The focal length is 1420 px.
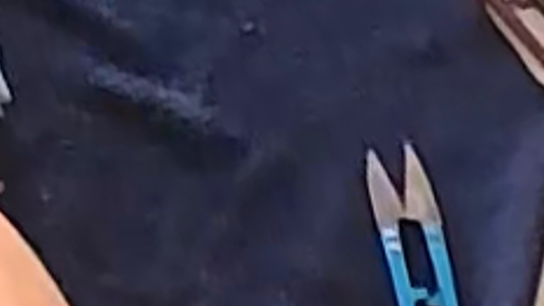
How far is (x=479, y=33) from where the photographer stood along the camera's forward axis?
2.250 ft

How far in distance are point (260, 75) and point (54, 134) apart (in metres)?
0.10

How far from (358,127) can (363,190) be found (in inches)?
1.20

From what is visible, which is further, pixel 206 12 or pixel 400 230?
pixel 206 12

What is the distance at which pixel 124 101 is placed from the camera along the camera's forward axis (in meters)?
0.65

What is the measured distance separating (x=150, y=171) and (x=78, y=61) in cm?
7.0

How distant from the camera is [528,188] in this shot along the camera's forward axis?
63.4cm

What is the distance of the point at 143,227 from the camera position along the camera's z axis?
0.60m

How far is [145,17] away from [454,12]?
14.7 cm

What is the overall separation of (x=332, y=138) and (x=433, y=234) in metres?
0.06

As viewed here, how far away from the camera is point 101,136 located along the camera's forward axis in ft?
2.10

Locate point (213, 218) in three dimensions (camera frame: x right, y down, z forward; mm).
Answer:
(-25, 28, 612)

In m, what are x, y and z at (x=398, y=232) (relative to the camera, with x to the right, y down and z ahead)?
(0.053, 0.034, 0.608)

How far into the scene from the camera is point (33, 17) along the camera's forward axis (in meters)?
0.67

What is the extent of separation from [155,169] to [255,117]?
52 millimetres

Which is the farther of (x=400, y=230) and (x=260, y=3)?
(x=260, y=3)

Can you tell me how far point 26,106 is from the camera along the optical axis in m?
0.64

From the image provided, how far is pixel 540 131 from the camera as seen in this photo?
2.125ft

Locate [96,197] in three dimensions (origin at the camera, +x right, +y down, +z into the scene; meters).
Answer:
(-0.076, 0.019, 0.614)

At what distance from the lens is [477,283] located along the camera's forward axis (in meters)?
0.60

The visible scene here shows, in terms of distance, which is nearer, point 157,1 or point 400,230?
point 400,230
